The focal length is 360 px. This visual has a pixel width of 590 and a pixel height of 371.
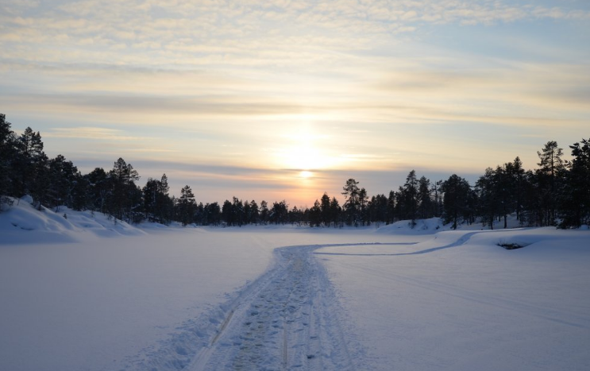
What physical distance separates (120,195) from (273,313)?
77275 mm

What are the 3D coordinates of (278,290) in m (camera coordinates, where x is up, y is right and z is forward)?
(-4.61, -0.73, 15.94)

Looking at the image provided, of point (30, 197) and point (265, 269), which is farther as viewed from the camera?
point (30, 197)

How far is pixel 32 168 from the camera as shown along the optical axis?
56.9 m

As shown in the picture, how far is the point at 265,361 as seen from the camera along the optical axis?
24.9 feet

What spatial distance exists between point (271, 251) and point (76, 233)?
27494 mm

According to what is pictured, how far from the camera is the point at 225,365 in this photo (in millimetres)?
7352

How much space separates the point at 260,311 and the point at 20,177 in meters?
62.8

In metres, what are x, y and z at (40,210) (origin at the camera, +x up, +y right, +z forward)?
(-3.47, -35.85, 51.16)

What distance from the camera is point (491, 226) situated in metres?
73.6

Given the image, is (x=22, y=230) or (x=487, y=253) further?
(x=22, y=230)

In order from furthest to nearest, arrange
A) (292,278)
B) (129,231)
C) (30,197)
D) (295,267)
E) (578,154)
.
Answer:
(129,231) > (30,197) > (578,154) > (295,267) > (292,278)

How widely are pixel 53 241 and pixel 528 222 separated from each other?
8693cm

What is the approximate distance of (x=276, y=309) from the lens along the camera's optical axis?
12359 mm

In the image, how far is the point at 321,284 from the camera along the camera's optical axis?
17.5m

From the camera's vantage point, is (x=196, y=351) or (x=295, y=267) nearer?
(x=196, y=351)

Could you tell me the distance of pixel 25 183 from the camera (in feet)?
196

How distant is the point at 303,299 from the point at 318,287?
2833 millimetres

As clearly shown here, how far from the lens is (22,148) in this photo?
6178 cm

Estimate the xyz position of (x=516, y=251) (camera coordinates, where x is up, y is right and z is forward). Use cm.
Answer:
(-498, 1674, 2741)

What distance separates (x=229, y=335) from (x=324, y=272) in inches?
510

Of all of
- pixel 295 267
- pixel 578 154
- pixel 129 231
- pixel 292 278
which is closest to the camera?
pixel 292 278

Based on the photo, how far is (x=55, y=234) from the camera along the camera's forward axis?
42062mm
